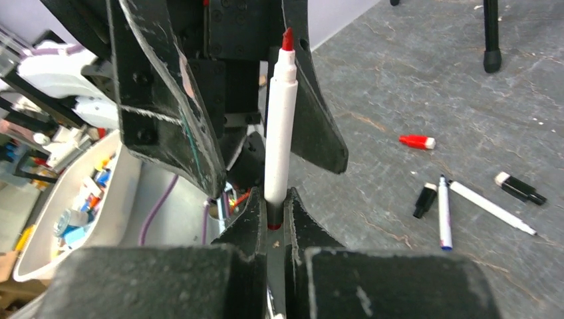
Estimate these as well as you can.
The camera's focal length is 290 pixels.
The offset in depth of the spot at (418, 185) relative to the spot at (130, 38) is 194 mm.
The spot at (400, 201) sits 332 mm from the camera.
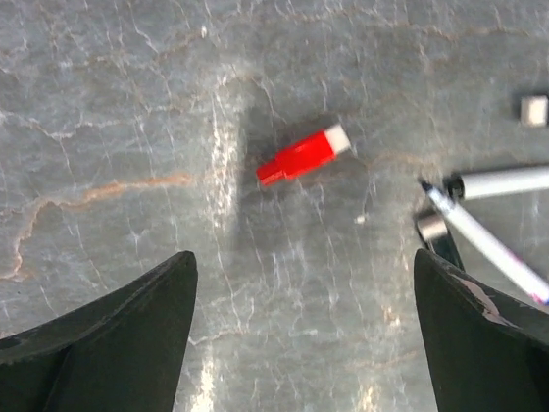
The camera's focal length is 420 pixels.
The offset in depth of the spot at (64, 302) relative to the spot at (381, 50) is 48 mm.
The spot at (528, 342) sits 70 mm from the camera.
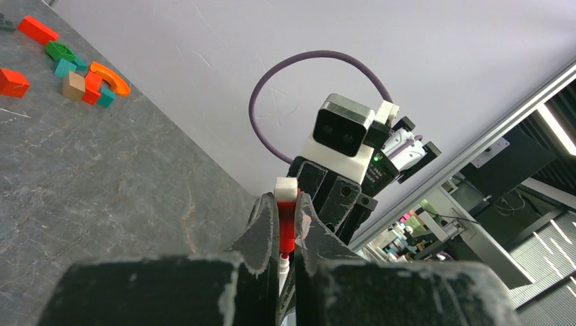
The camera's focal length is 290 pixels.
The offset in depth of the spot at (560, 144) relative to the spot at (520, 102) is 2673 mm.
The spot at (445, 51) sits 715 mm from the camera.
